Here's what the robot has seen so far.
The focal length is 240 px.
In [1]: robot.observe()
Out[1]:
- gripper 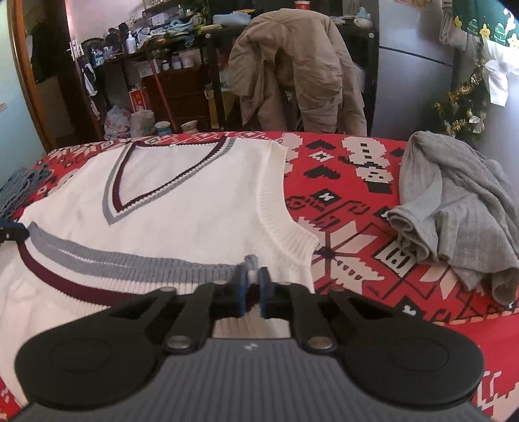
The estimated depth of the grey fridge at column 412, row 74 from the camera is 0.93m.
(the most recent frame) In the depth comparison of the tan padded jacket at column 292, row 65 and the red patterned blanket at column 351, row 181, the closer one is the red patterned blanket.
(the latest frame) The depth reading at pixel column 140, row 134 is 1.71m.
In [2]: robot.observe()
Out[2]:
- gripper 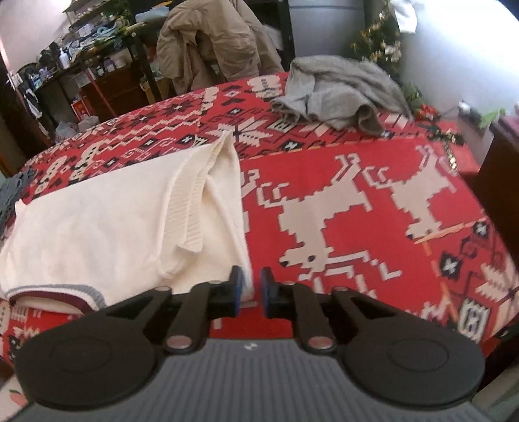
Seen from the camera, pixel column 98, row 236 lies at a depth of 0.22m.
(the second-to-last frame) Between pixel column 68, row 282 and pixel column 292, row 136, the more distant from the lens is pixel column 292, row 136.
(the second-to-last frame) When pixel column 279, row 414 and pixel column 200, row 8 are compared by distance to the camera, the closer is pixel column 279, row 414.
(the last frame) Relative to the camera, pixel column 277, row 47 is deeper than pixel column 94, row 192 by 0.98m.
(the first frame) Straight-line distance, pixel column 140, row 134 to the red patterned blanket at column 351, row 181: 1.85m.
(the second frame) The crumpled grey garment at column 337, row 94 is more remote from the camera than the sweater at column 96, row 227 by 0.06m.
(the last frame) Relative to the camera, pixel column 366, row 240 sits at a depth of 0.18m.
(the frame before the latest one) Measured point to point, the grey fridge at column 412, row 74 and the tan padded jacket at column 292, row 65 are 0.77m apart.
